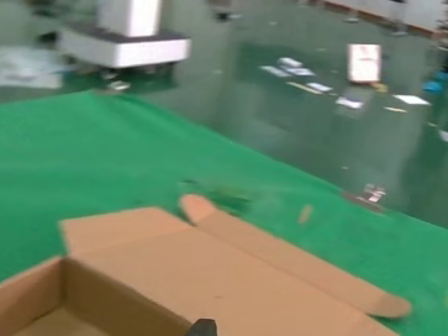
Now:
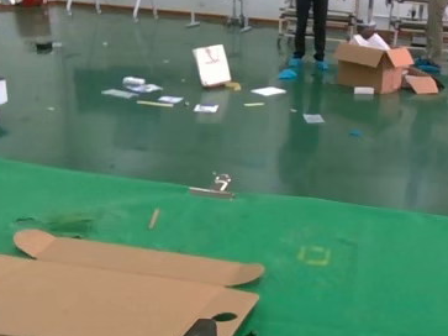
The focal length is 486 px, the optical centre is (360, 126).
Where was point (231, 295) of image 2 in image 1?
[373, 328]
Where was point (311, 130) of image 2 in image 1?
[443, 148]
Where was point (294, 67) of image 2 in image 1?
[440, 81]
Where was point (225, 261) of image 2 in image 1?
[369, 283]
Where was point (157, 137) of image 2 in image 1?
[298, 120]
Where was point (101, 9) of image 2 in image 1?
out of view
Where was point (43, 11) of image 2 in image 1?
out of view
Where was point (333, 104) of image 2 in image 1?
out of view
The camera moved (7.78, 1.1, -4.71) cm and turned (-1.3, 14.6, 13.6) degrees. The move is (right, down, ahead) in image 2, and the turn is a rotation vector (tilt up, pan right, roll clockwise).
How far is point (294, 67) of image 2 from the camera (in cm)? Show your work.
Same point in image 1: (440, 81)
Lens distortion: small
With the camera's turn undone = (440, 81) rotated by (1.3, -14.6, -13.6) degrees = (302, 67)
Shift in x = 302 − 294 = 8 px, too small to triangulate
Depth ≈ 471.3 cm
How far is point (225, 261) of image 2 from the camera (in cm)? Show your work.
Same point in image 1: (369, 283)
Lens distortion: small
With the camera's turn undone = (369, 283) rotated by (1.3, -14.6, -13.6) degrees = (281, 282)
Shift in x = 281 − 225 = 56 px
Pixels from centre = 281 − 360 = -79 px
Depth = (focal length × move right − pixels from centre × move ahead) / shift = (486 × 7.78 − (-79) × (-4.71)) / 56 = (3781.08 − 372.09) / 56 = 3408.99 / 56 = 60.9 cm
